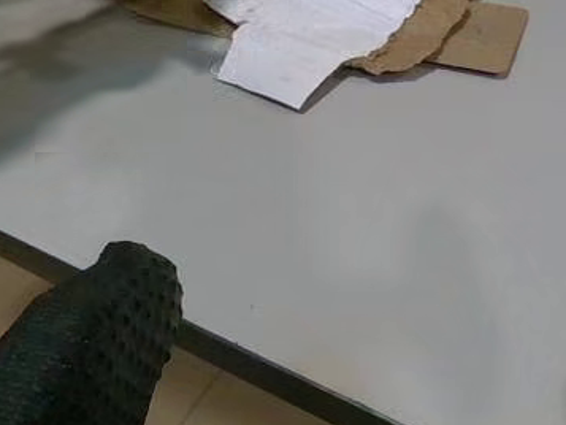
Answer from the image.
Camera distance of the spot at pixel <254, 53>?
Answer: Roughly 0.243 metres from the viewpoint.
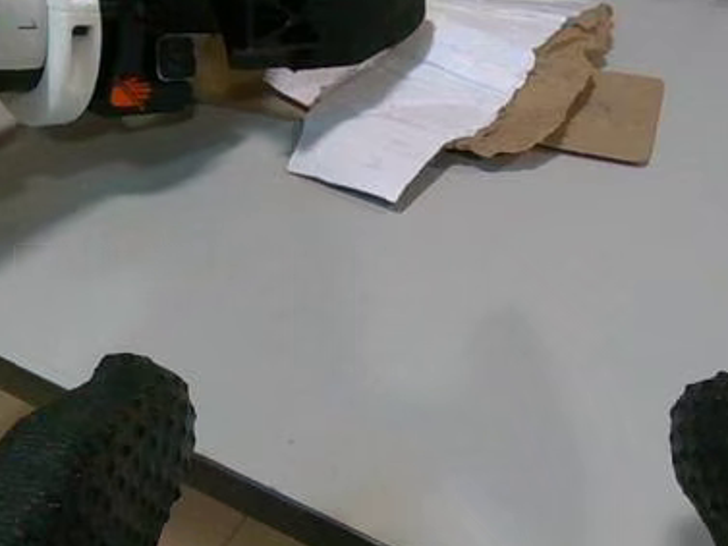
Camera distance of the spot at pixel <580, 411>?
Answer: Roughly 0.162 metres from the viewpoint.
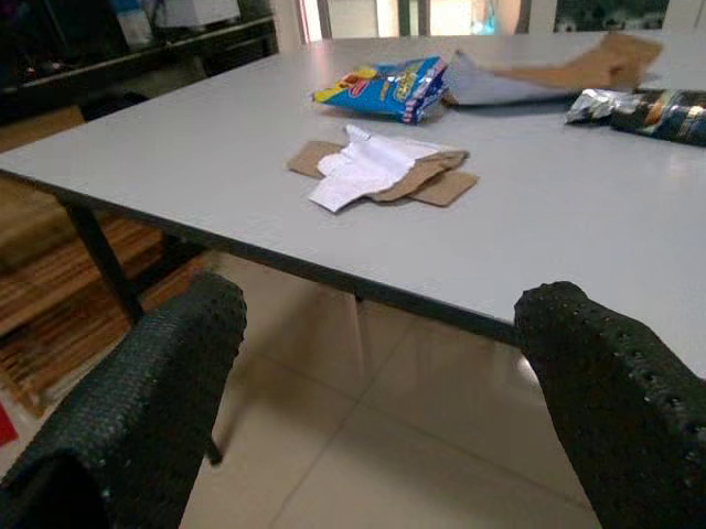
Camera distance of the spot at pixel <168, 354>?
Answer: Roughly 0.066 metres from the viewpoint.
